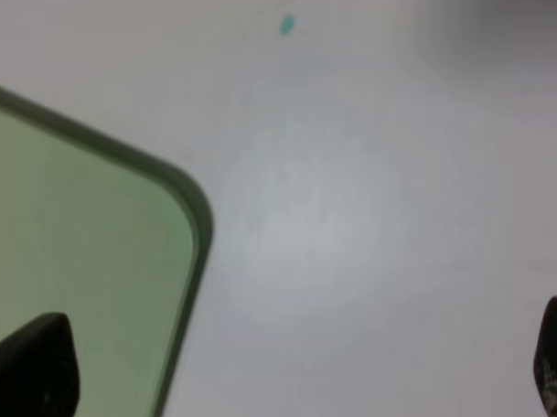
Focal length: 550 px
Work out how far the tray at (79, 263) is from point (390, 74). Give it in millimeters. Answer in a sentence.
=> The Euclidean distance from the tray at (79, 263) to point (390, 74) measures 233 mm.
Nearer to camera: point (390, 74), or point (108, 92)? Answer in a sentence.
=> When point (390, 74) and point (108, 92) are compared by distance to the camera, the closer is point (390, 74).
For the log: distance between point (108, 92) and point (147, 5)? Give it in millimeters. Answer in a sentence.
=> Measured in 3D, the distance from point (108, 92) to point (147, 5) is 57 mm.
